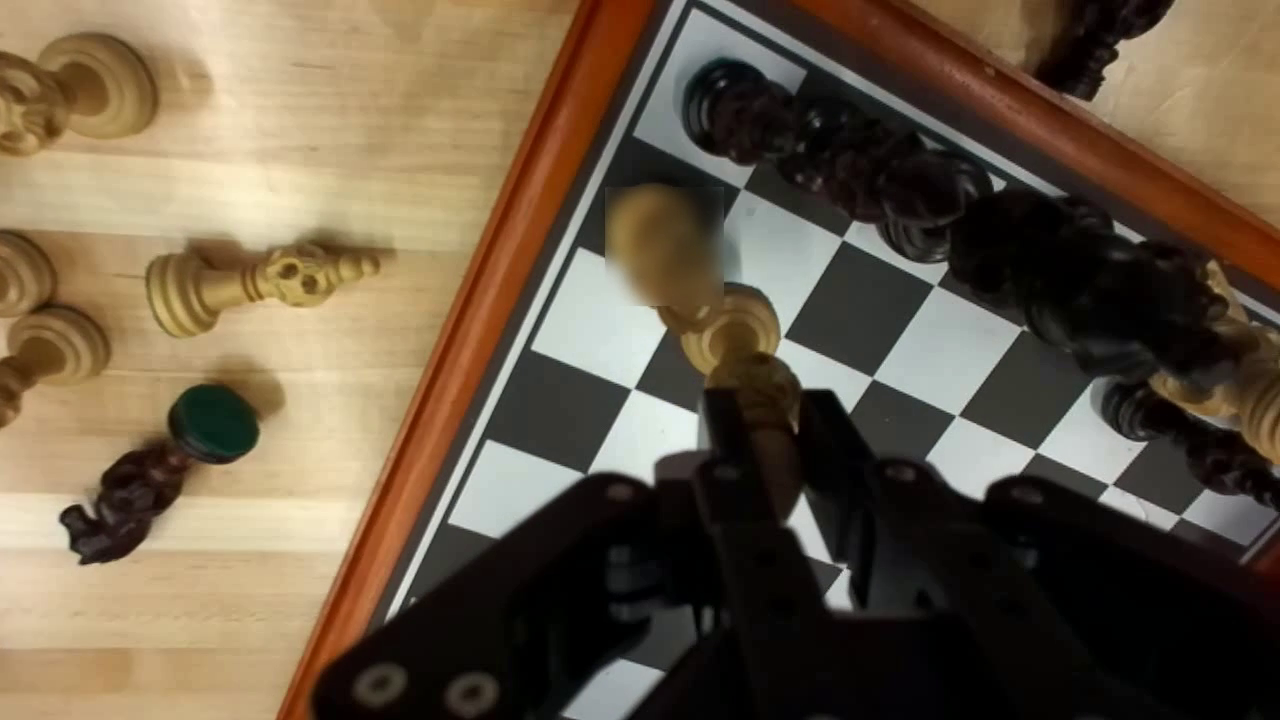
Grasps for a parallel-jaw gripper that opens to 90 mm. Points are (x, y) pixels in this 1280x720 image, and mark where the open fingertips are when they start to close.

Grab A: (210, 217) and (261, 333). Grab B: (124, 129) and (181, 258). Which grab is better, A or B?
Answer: A

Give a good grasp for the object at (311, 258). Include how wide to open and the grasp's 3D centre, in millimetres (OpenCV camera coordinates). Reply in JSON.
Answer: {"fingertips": [[261, 212], [302, 333]], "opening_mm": 42, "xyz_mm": [-119, -28, 243]}

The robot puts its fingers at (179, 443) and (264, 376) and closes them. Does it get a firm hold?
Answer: Yes

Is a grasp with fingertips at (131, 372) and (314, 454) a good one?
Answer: Yes

